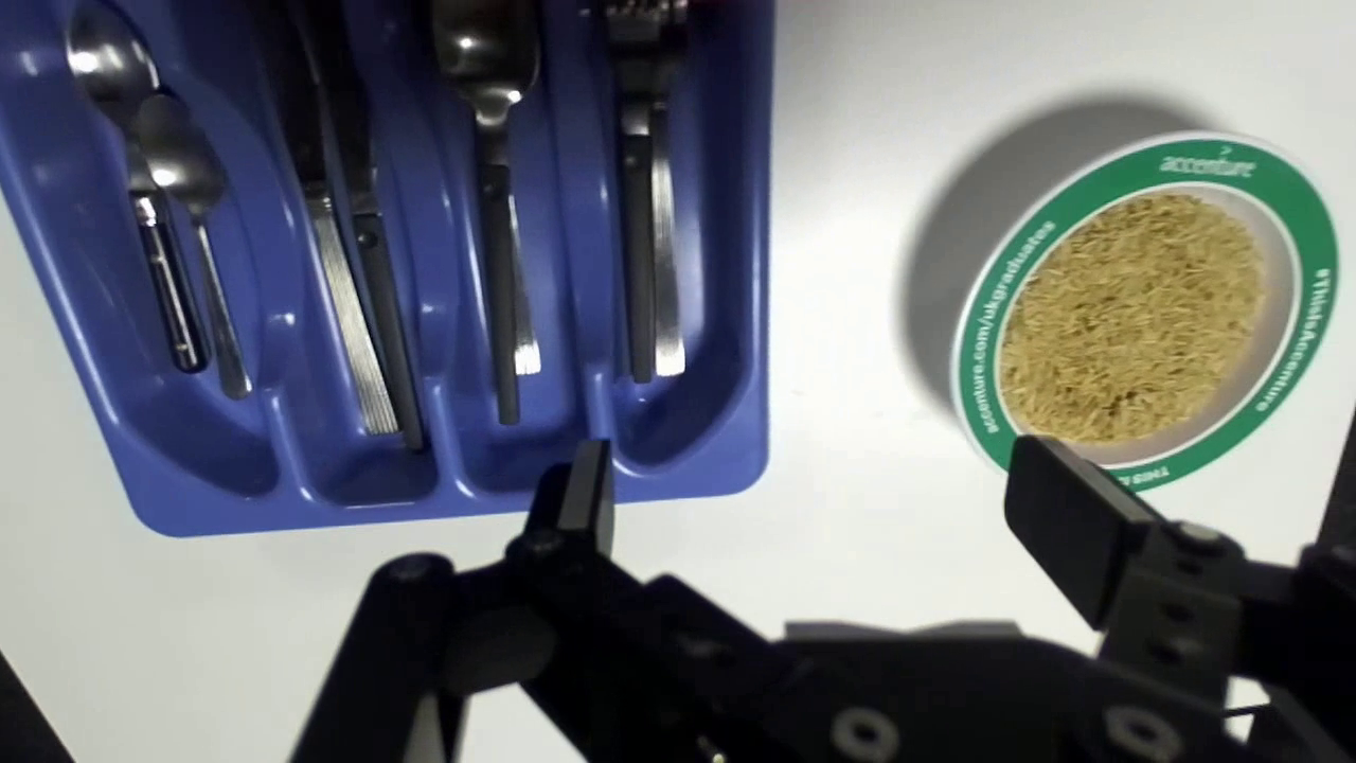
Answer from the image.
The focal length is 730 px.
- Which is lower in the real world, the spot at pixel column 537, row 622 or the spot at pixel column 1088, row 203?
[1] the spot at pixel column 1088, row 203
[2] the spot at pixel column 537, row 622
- [1]
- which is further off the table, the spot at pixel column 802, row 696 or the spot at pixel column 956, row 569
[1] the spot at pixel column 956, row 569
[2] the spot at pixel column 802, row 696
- [2]
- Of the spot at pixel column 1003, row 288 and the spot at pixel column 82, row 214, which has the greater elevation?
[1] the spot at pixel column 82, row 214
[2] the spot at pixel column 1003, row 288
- [2]
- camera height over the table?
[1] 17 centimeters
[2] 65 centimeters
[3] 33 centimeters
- [3]
